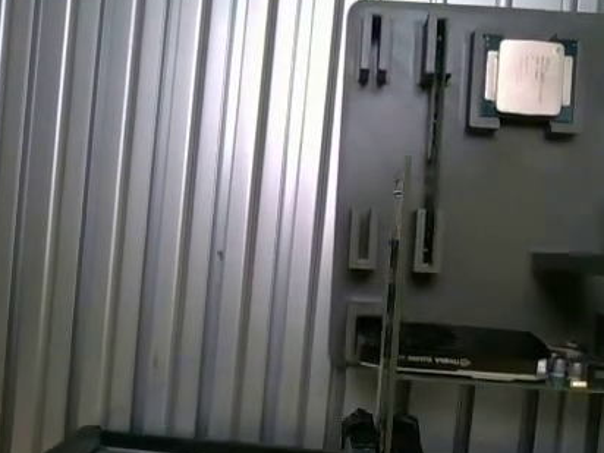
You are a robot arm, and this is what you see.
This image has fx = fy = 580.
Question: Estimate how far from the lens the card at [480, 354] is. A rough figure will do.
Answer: About 26 centimetres.

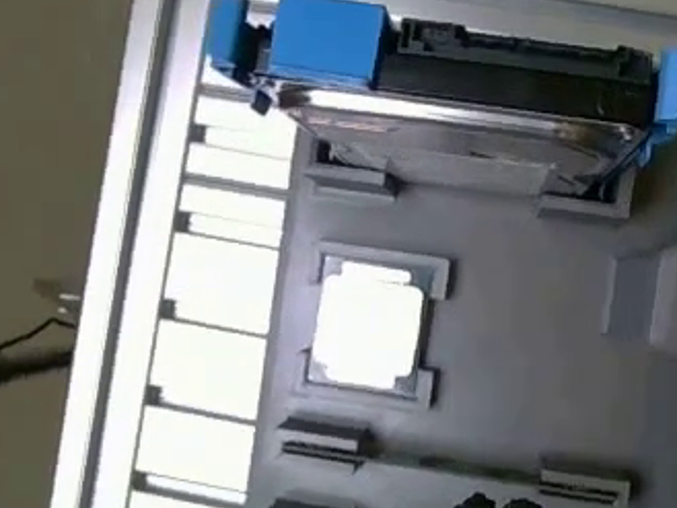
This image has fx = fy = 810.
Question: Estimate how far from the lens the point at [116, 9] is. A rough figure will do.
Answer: About 132 centimetres.

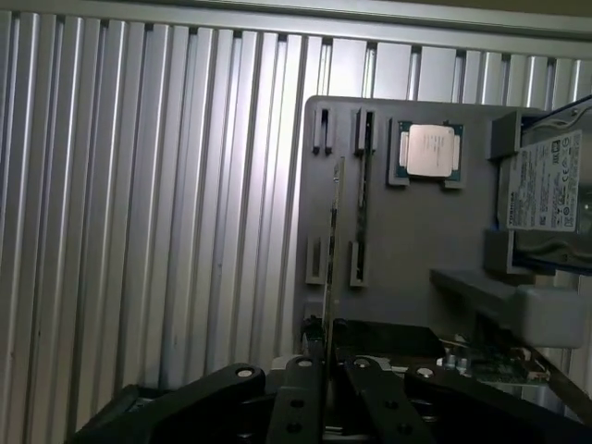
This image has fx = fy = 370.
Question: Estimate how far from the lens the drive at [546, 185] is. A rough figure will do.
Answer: About 24 centimetres.

